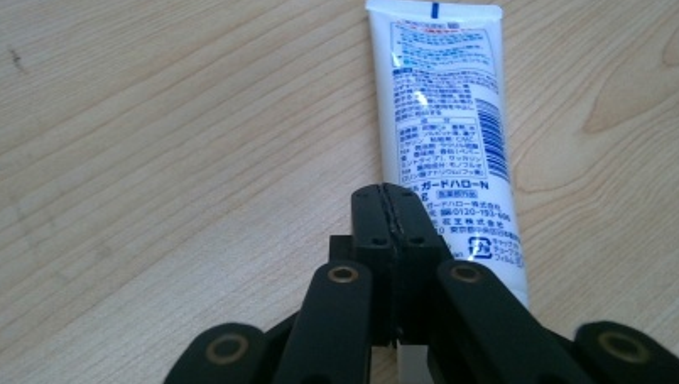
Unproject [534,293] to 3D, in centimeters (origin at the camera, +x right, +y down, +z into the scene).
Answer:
(7.1, 3.7, 13.1)

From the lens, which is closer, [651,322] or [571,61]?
[651,322]

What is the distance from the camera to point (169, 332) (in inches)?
4.95

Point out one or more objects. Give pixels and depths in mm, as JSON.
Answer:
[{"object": "toothpaste tube", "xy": [445, 129], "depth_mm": 120}]

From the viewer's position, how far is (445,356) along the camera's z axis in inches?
2.78

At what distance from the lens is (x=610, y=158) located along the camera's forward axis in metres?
0.149

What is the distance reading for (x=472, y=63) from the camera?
0.460 feet

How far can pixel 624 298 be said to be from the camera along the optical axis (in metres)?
0.131

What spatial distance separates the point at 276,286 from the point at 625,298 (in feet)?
0.417

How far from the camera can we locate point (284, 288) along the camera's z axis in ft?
0.430

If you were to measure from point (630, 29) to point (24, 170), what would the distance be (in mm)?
273

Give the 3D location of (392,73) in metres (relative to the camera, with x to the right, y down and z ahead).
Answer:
(0.020, -0.044, 0.137)

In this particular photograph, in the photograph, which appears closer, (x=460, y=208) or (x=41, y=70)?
(x=460, y=208)

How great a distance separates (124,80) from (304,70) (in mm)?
78

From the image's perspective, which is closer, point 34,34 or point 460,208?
point 460,208

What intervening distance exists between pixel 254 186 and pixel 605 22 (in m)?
0.181

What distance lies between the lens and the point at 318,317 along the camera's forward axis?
60mm

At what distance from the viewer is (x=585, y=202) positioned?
0.143 m
